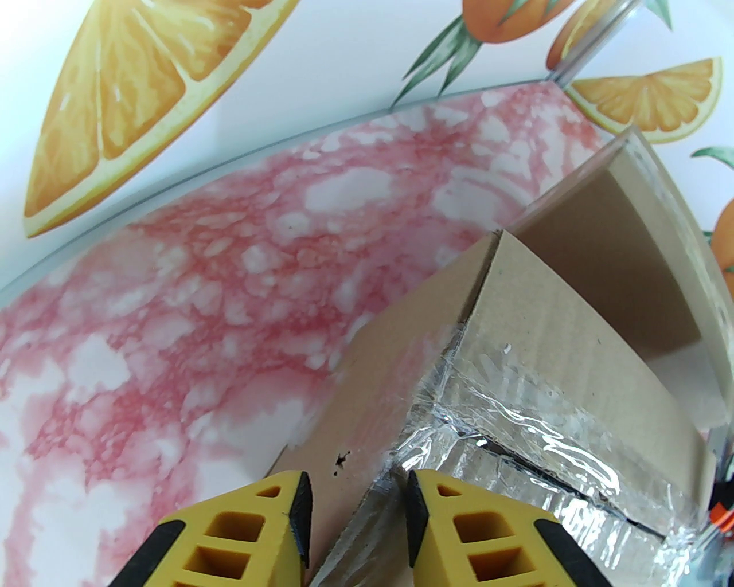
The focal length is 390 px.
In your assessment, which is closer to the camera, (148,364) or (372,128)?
(148,364)

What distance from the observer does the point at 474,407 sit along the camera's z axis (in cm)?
10.9

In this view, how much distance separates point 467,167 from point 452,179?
0.104ft

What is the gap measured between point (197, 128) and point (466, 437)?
0.262 meters

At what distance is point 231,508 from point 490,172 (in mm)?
401

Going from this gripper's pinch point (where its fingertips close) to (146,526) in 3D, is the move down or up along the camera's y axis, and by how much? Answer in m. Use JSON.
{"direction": "down", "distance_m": 0.104}

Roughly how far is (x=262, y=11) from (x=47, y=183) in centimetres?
17.6

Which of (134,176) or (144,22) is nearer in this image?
(144,22)

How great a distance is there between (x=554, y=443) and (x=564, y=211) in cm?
16.2

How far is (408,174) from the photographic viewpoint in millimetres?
344

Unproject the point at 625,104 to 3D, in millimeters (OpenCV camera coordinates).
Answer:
(490, -350, 501)

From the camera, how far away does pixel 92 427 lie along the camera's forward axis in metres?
0.195

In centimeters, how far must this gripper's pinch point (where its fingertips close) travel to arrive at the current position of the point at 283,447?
15.8

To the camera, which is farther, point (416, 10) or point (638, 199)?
point (416, 10)

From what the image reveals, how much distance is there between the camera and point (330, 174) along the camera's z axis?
0.315 meters

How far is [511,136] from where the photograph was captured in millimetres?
428

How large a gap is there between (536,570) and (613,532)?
4.91 inches

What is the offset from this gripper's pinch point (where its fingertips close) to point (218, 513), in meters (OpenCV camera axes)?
(-0.023, -0.001, -0.026)

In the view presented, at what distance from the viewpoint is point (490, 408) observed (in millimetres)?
112

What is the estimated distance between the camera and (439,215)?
1.114 feet

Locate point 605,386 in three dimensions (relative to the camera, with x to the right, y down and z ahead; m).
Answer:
(0.107, 0.039, 0.137)

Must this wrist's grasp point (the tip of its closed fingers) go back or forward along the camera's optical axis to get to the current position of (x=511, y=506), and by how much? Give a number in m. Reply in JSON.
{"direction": "back", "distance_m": 0.025}

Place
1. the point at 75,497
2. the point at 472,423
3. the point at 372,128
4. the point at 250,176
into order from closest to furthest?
the point at 472,423, the point at 75,497, the point at 250,176, the point at 372,128

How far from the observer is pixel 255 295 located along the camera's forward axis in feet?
0.860

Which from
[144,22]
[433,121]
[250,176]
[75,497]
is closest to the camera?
[144,22]

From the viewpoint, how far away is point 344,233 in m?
0.301

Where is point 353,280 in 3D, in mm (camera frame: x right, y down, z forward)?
(-3, -12, 290)
